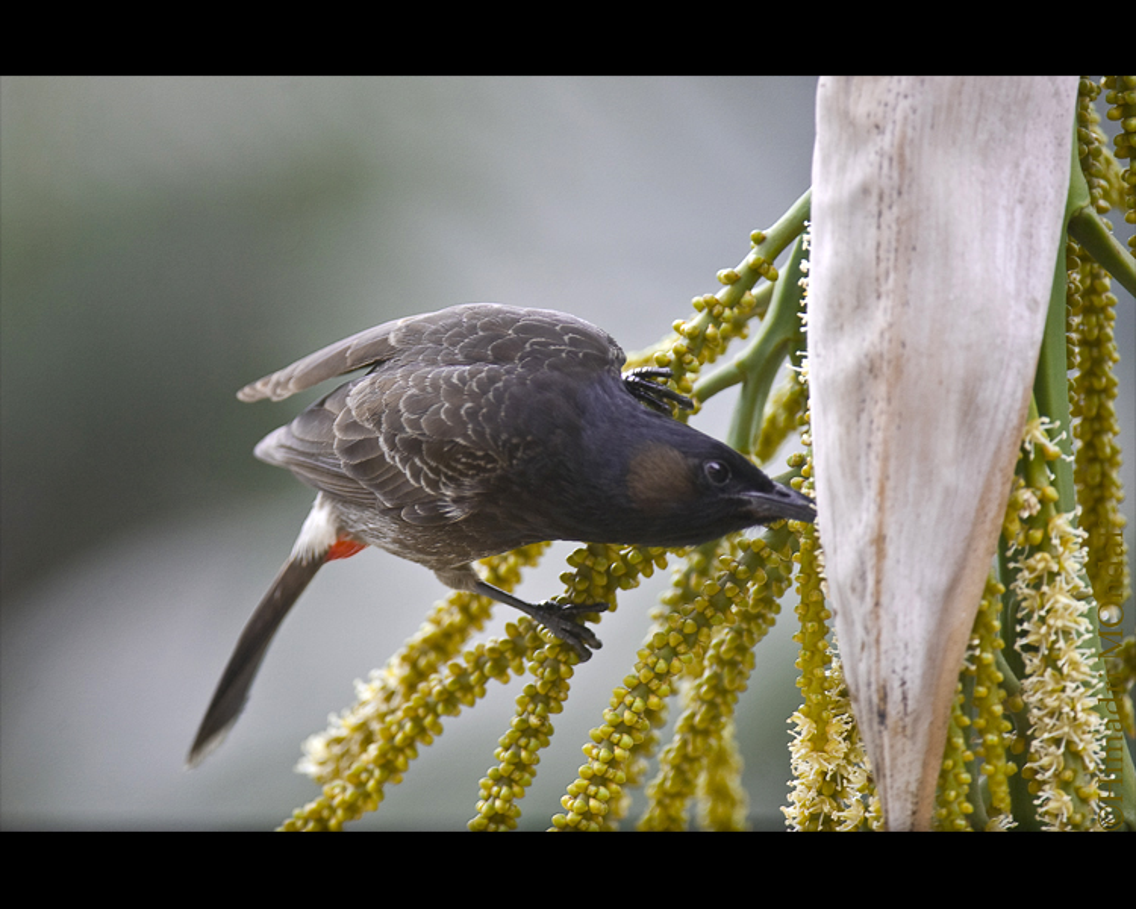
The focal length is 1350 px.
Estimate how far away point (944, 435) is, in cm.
28.1
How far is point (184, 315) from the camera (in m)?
0.556
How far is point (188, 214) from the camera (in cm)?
55.0
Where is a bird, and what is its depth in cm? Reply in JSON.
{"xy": [488, 462], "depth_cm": 39.6}
